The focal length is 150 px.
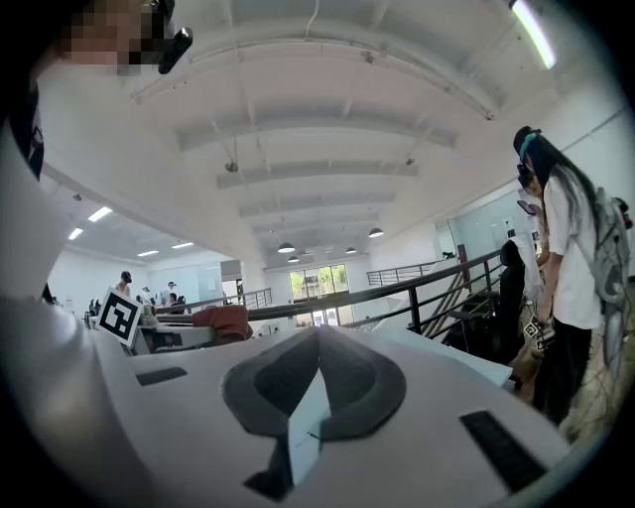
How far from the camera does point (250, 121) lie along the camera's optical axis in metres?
1.866

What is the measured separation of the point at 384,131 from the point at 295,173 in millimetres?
2171

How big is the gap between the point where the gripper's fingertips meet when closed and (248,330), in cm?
22.5

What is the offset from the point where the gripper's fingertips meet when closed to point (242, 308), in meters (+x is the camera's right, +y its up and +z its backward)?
(-0.142, -0.049, -0.158)

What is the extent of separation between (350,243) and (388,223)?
2.146 meters

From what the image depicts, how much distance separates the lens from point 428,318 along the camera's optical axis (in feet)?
3.898

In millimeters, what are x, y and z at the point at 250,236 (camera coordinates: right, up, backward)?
(-2579, 706, -5323)

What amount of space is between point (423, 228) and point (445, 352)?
500.9cm

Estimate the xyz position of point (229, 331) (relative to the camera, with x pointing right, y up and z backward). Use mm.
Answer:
(-154, -132, -220)

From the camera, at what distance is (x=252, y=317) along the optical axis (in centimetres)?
96.5

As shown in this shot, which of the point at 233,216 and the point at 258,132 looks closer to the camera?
the point at 258,132

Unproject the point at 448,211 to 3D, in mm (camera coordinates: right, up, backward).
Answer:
(3597, 1211, -3317)

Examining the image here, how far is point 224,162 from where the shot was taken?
258.7 cm

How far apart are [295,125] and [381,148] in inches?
81.17

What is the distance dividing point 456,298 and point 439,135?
3739mm

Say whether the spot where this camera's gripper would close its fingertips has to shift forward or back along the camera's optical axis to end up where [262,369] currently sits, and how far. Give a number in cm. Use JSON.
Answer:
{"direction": "back", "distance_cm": 5.5}

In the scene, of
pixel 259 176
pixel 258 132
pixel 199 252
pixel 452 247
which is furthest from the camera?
pixel 199 252

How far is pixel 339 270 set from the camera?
7.170m

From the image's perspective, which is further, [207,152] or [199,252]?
[199,252]

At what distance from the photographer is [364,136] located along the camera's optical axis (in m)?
2.589

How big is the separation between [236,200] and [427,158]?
5.511 metres

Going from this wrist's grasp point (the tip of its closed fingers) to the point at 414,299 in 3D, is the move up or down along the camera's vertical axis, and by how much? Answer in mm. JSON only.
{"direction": "down", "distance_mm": 317}

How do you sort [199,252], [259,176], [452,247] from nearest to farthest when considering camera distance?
[259,176] < [452,247] < [199,252]

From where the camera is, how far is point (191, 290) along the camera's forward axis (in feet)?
15.641

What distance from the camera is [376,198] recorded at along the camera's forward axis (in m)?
4.946

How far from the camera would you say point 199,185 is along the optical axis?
9.173 feet

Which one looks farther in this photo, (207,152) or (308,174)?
(308,174)
